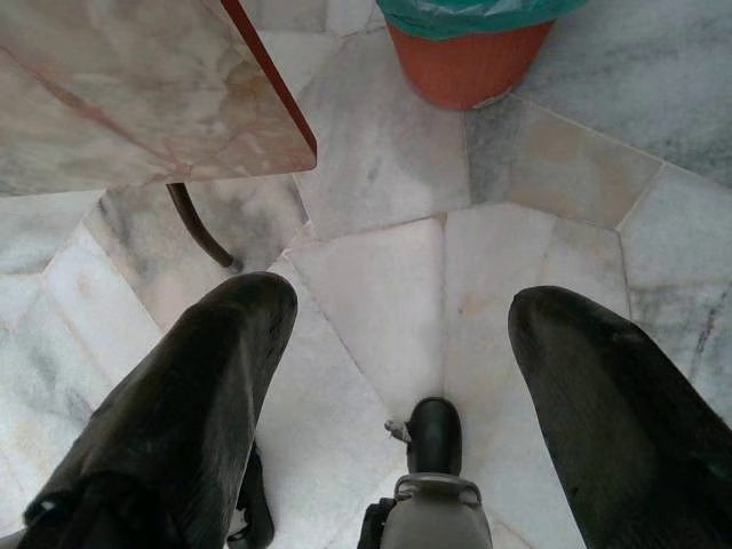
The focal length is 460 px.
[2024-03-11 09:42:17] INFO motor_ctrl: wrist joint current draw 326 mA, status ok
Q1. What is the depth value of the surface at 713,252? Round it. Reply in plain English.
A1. 62 centimeters from the camera.

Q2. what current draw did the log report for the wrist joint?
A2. 326 mA

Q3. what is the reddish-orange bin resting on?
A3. the bin is resting on the marble floor.

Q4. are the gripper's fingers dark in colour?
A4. yes, they're dark

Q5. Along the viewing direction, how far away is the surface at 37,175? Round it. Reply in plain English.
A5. Estimated at 43 centimeters.

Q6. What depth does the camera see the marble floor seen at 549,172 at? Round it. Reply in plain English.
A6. 66 centimeters.

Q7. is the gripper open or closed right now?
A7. it's open

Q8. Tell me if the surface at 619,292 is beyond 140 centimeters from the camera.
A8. No

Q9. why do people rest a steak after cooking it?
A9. resting lets the juices settle back into the meat so it stays moist when you cut it.

